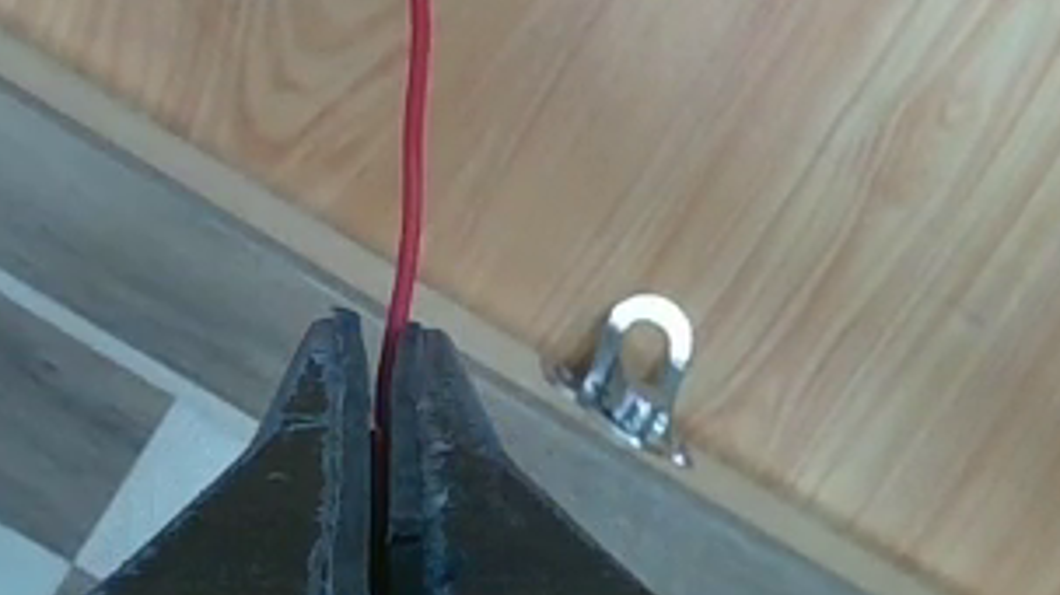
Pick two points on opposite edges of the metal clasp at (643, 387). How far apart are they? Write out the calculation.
Actual span ≈ 2.1 cm
Endpoints: (611, 428), (692, 327)
Span in pixels = √((692 - 611)² + (428 - 327)²) = 129 px
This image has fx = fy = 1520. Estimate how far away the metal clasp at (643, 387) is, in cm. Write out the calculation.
Depth = focal length × actual span / span in pixels = 1520 × 2.1 / 129 = 24.7 cm
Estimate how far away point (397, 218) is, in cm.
23.4
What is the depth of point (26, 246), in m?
0.208
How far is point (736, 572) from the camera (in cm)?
21.6
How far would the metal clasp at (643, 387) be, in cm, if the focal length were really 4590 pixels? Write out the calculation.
Depth = focal length × actual span / span in pixels = 4590 × 2.1 / 129 = 74.7 cm
